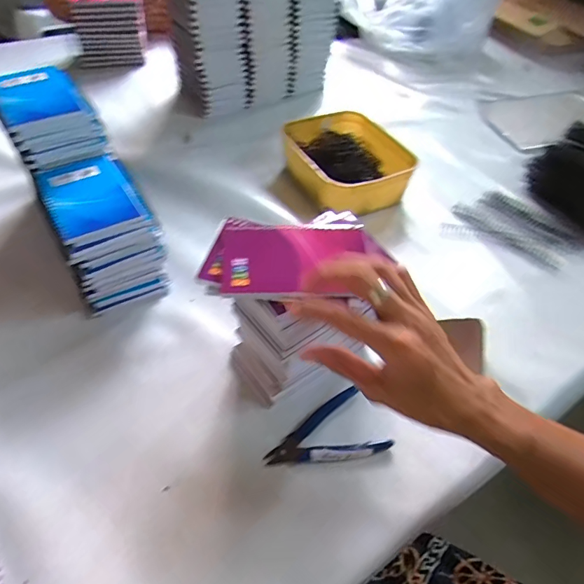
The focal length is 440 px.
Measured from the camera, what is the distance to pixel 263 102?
889 mm

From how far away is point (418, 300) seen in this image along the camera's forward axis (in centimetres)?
30.4

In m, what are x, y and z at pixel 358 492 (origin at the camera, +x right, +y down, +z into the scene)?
(0.059, 0.180, 0.391)

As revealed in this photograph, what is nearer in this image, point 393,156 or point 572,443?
point 572,443

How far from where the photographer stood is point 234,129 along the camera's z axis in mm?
843

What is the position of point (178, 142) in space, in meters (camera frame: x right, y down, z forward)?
(-0.198, -0.260, 0.759)

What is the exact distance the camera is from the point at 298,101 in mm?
929

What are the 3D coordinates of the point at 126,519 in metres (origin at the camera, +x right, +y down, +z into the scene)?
(-0.139, 0.190, 0.366)

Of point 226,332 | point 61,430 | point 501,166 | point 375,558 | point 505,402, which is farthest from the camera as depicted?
point 501,166

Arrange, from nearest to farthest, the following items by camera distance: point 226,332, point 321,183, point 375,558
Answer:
point 375,558 → point 226,332 → point 321,183

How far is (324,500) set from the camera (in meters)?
0.385

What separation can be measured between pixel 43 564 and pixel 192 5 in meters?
0.770

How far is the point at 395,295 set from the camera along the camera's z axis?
283mm

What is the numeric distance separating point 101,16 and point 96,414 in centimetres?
89.1

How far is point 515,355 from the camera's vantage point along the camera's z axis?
491 millimetres

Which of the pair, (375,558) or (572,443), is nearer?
(572,443)

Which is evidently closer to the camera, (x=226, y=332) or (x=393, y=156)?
(x=226, y=332)

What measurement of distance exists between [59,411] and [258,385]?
198 millimetres

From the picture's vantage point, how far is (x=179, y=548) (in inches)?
13.94

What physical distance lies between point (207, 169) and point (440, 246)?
1.259 ft

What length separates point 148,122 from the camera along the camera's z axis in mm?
799

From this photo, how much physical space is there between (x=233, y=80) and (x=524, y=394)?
0.720 meters

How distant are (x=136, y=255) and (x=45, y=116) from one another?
0.596ft
